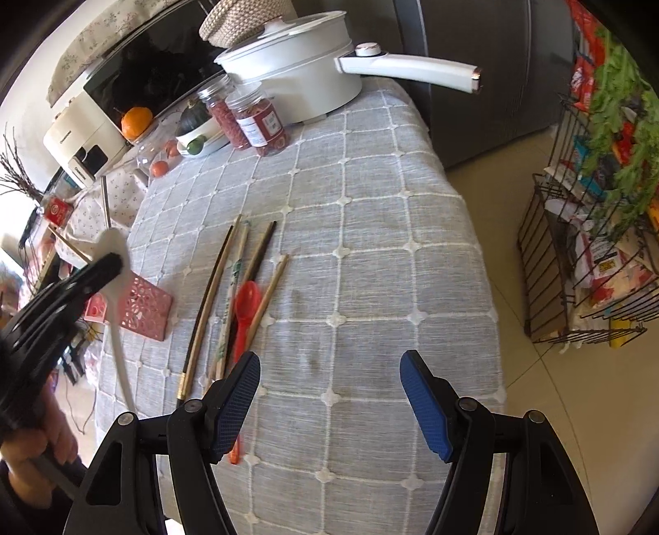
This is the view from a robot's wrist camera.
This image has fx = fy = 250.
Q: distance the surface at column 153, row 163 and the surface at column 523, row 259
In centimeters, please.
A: Around 88.0 centimeters.
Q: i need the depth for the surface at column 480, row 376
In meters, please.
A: Around 0.169 meters.
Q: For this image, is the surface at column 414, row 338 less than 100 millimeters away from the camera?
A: No.
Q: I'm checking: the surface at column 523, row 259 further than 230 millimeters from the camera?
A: Yes.
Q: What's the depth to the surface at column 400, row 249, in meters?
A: Around 0.235 meters.
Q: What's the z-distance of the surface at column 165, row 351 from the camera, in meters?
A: Around 0.270 meters.
